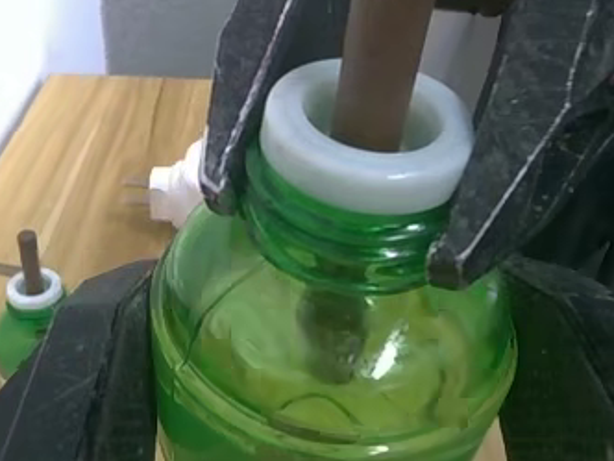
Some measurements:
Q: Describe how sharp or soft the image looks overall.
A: Slightly soft and grainy
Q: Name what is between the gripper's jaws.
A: The neck of a green bottle
Q: The spot at [246, 347] closer than 4 inches to the lens? True or false?
A: True.
Q: Which of the spot at [428, 150] and the spot at [56, 228] is the camera farther from? Reply in plain English.
A: Comparing the spot at [56, 228] and the spot at [428, 150], the more distant object is the spot at [56, 228].
Q: Camera distance of the green bottle at [333, 386]? Reply in plain English.
A: The green bottle at [333, 386] is at a depth of 2.8 inches.
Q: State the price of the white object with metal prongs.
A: The photo doesn't show its price, so I can't tell.
